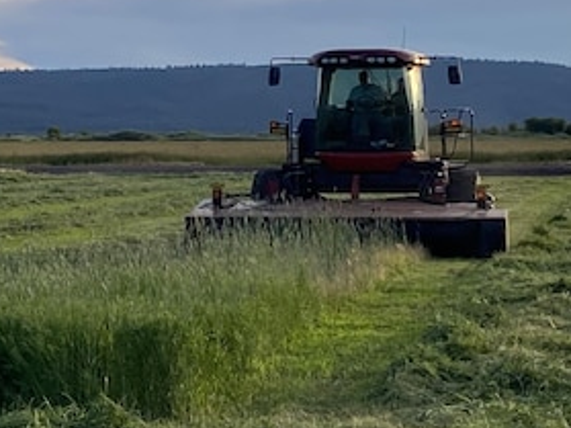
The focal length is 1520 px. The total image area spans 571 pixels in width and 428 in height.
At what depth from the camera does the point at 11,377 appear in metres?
10.0

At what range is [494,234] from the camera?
19.9 meters

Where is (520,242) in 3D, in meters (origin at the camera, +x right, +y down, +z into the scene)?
(3.37, 0.41, 21.95)

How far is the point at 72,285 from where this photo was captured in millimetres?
11309

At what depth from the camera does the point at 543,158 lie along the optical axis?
64935mm

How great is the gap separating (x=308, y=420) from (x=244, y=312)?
253 cm

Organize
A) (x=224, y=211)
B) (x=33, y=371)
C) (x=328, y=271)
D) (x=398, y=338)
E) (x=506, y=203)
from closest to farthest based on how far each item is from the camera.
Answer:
(x=33, y=371) → (x=398, y=338) → (x=328, y=271) → (x=224, y=211) → (x=506, y=203)

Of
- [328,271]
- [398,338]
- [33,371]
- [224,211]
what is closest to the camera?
[33,371]

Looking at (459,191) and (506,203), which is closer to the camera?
(459,191)

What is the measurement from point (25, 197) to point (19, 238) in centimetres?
1331

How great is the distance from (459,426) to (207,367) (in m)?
2.23

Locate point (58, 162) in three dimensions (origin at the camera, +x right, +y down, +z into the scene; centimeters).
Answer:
(-977, -220, 6529)

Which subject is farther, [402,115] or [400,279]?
[402,115]

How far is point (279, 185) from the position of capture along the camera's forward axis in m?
22.2

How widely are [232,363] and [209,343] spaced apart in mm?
361

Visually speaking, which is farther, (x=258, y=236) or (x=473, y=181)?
(x=473, y=181)

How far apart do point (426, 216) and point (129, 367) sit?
34.7ft

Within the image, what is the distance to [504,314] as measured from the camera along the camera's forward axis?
45.4 ft

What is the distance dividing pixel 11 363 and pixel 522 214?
2073 centimetres

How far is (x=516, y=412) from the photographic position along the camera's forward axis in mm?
9173

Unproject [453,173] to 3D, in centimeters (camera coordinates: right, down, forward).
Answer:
(247, -60, 2250)

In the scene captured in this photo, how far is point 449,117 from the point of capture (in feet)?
80.9

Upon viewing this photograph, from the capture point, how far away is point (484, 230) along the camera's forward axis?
19956mm
